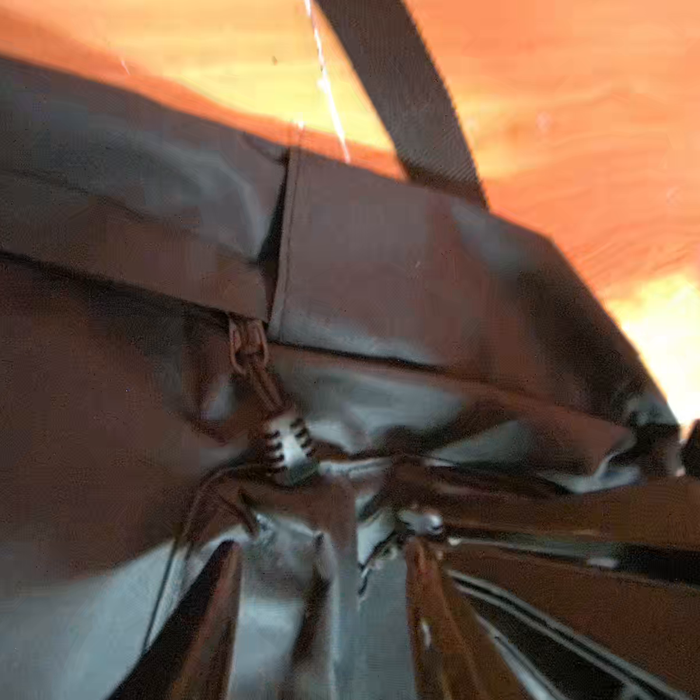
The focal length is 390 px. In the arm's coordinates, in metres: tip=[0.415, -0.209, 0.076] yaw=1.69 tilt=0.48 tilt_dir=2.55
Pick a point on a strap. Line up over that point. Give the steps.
Strap: at (376, 30)
Going straight down, the gripper lands at: (273, 486)
Gap right in the image: about 0.042 m
Gap up in the image: about 0.149 m
Image right, in the arm's axes = (cos(yaw), sin(yaw)) = (cos(1.69), sin(1.69)) = (-0.119, 0.993)
Image up, in the arm's axes = (-sin(yaw), cos(yaw)) = (-0.993, -0.119)
Move = gap right * image right + gap up * image up = 0.042 * (-0.119, 0.993) + 0.149 * (-0.993, -0.119) = (-0.153, 0.024) m
Target = tip + move = (0.415, -0.209) + (-0.153, 0.024) = (0.262, -0.185) m
Distance to move = sqrt((-0.153)^2 + 0.024^2) = 0.155 m
Lined up before moving (within 0.02 m)? 0.155 >= 0.02, so no
